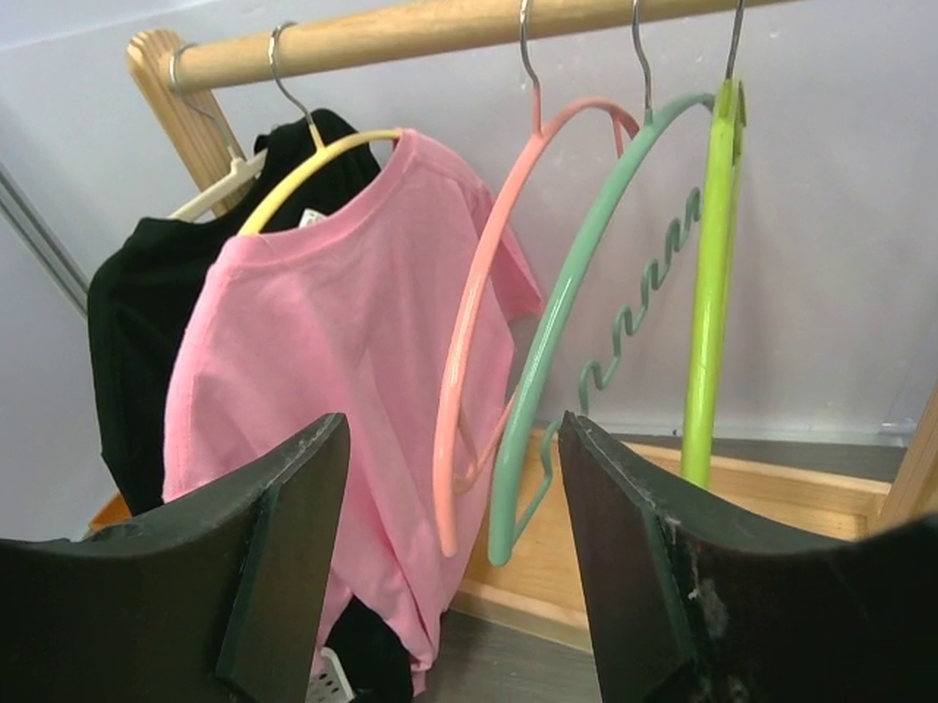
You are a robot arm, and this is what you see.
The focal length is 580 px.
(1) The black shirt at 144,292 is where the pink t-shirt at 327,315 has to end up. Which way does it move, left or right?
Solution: left
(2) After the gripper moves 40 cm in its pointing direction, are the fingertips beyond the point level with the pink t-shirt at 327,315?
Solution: yep
